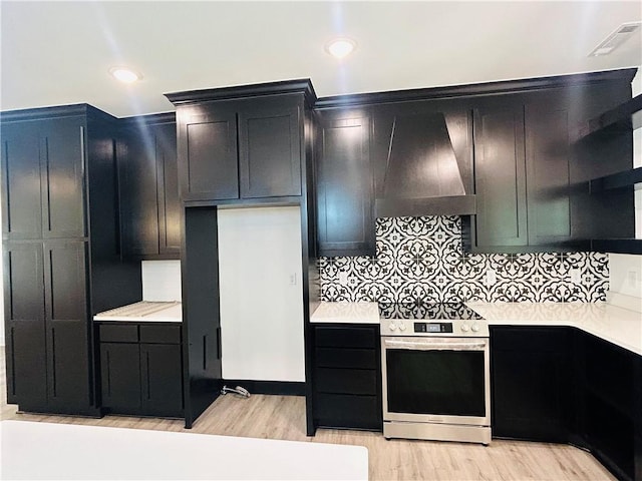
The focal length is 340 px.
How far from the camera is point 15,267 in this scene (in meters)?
2.98

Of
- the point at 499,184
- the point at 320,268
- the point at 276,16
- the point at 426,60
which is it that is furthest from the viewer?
the point at 320,268

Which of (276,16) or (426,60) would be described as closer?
(276,16)

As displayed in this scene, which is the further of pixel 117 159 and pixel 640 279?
pixel 117 159

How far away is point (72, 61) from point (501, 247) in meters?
3.30

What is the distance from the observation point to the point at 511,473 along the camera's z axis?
7.14ft

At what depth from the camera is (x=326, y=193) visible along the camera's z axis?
2.96 m

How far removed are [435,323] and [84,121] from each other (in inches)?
129

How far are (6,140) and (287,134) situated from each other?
2.52 m

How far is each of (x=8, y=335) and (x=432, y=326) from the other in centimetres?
359

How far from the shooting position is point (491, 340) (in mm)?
2469

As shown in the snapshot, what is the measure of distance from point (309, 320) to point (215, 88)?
1921mm

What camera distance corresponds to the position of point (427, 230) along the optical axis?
10.2 ft

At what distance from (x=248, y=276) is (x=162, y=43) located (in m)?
2.08

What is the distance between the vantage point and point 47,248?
116 inches

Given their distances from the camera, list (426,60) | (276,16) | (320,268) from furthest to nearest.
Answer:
(320,268), (426,60), (276,16)

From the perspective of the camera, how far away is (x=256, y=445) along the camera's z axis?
2.97ft

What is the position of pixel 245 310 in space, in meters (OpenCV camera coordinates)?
(-0.76, 0.70, 3.43)

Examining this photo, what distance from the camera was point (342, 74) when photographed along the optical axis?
2.46m

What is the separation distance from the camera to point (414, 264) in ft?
10.2

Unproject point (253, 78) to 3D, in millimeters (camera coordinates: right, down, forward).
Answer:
(-490, -1171, 2484)

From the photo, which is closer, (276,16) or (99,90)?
(276,16)

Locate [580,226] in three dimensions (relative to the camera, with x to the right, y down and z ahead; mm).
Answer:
(2027, -106, 2686)
